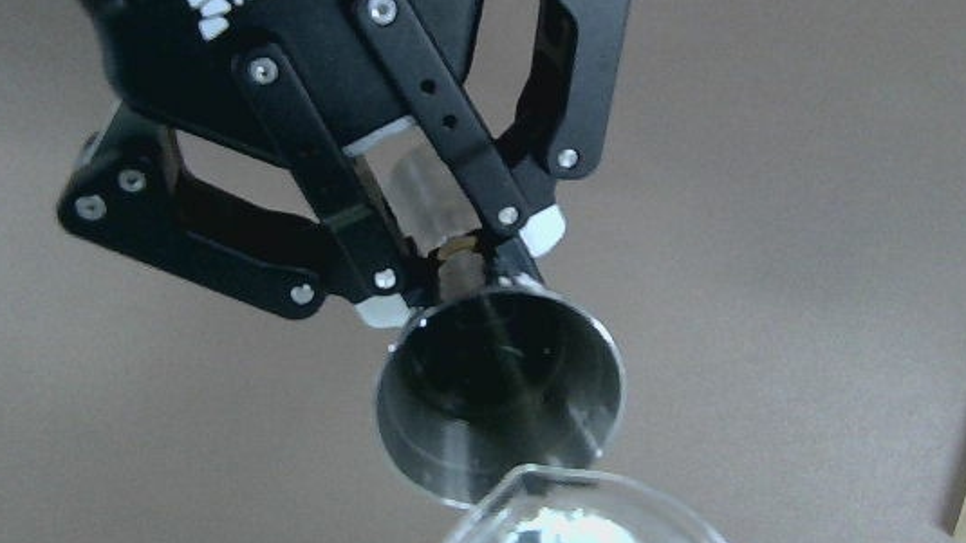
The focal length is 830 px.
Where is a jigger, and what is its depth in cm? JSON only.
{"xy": [499, 388], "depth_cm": 17.5}
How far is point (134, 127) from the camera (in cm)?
17.1
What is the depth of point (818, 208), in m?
0.374
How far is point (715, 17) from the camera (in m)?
0.360
